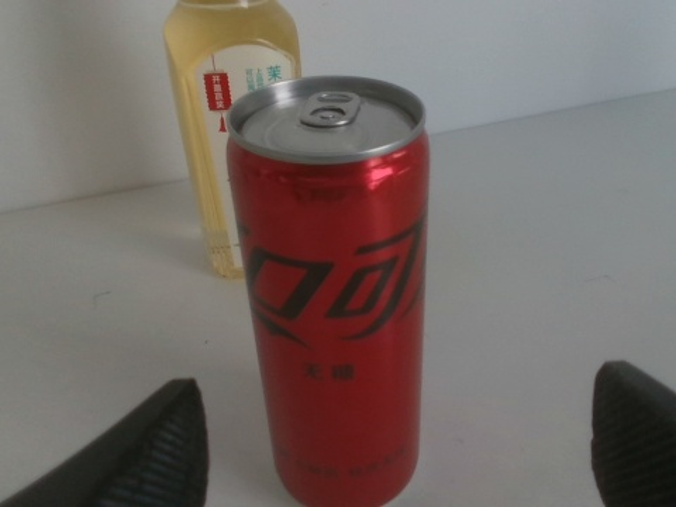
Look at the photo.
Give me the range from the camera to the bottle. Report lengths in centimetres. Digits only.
28.3
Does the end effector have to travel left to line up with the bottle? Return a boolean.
True
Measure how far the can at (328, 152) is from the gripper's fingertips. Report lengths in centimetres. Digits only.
6.9
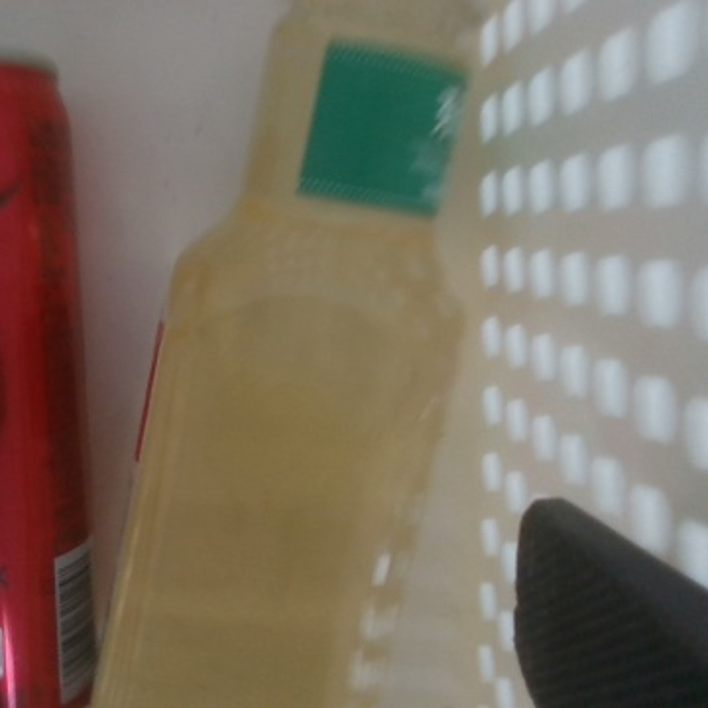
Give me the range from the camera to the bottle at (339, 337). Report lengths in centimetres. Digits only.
20.8
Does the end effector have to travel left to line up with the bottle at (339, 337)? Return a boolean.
False
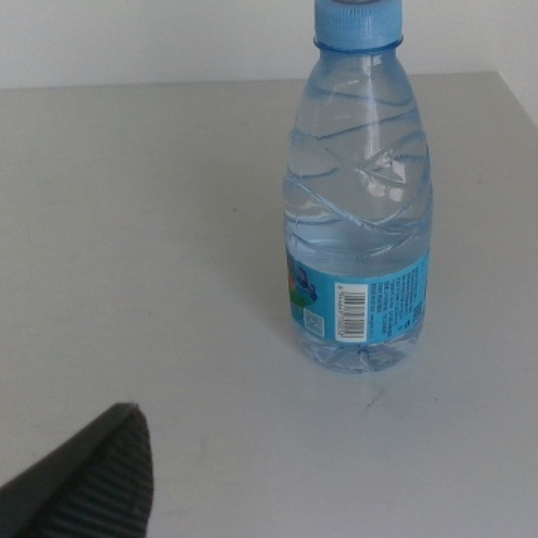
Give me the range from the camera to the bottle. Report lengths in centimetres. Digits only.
25.8
